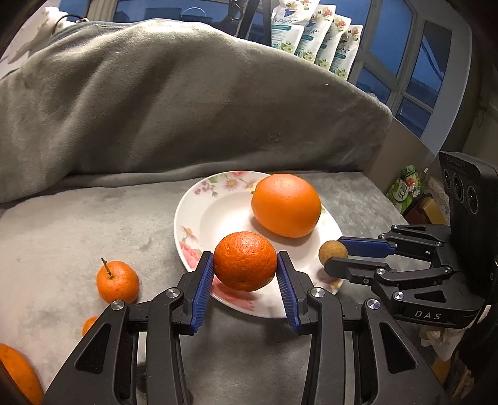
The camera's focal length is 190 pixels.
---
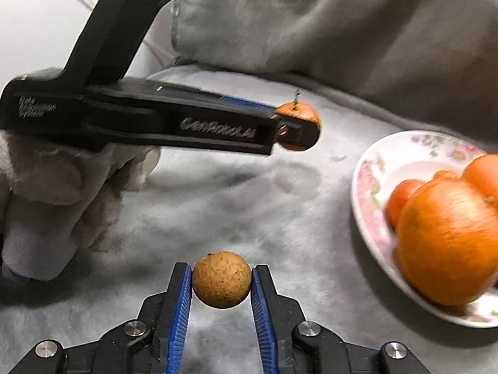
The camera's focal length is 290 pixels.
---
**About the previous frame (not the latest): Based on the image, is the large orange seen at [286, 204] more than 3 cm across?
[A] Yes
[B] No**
[A] Yes

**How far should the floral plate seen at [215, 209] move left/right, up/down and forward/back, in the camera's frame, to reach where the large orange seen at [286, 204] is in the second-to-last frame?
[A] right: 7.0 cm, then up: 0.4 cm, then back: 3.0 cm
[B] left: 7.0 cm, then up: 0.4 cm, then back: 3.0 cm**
[A] right: 7.0 cm, then up: 0.4 cm, then back: 3.0 cm

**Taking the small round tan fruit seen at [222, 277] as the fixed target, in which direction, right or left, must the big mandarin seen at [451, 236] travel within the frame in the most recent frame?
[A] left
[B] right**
[A] left

